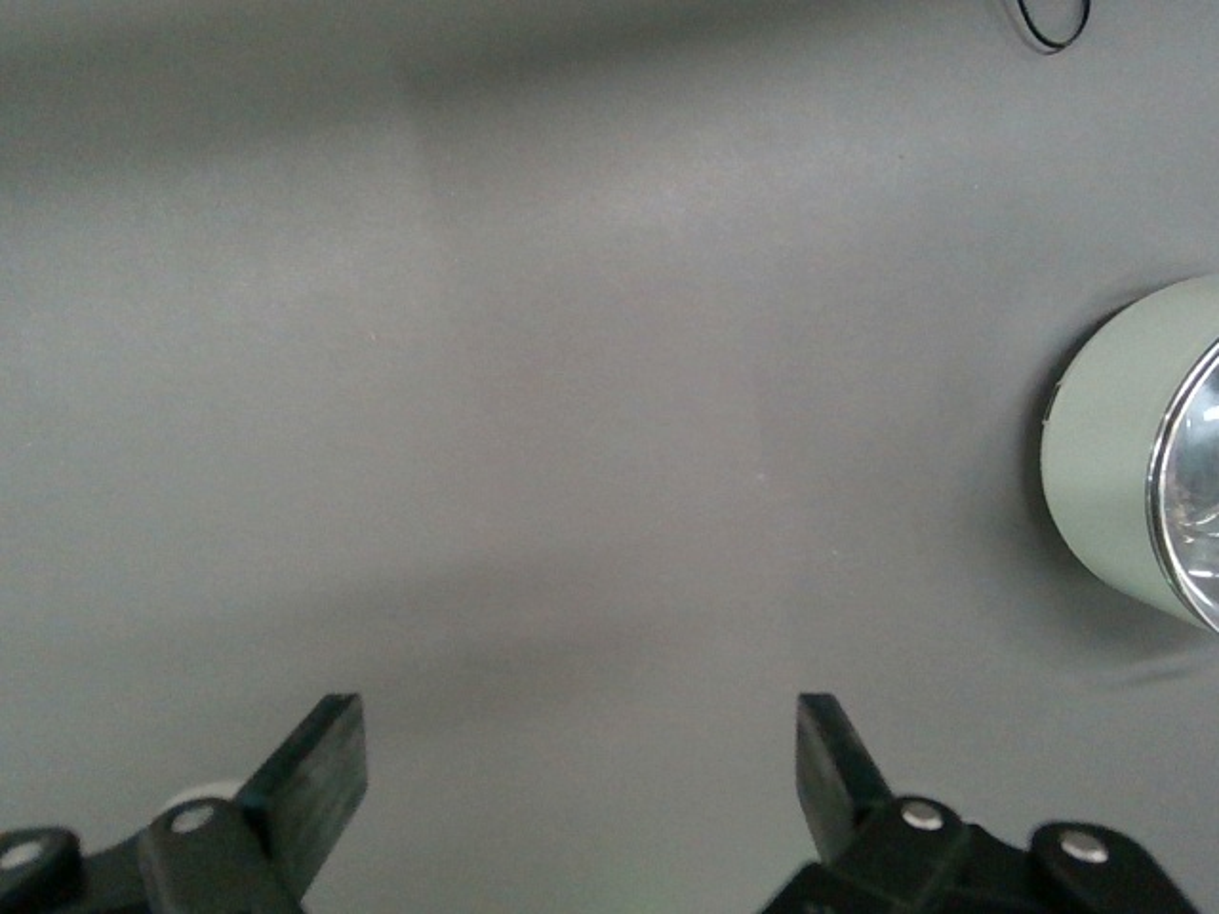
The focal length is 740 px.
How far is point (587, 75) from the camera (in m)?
0.511
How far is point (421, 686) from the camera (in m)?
0.590
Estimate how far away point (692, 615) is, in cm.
58.6
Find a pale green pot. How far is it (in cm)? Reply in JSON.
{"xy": [1124, 446], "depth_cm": 46.9}
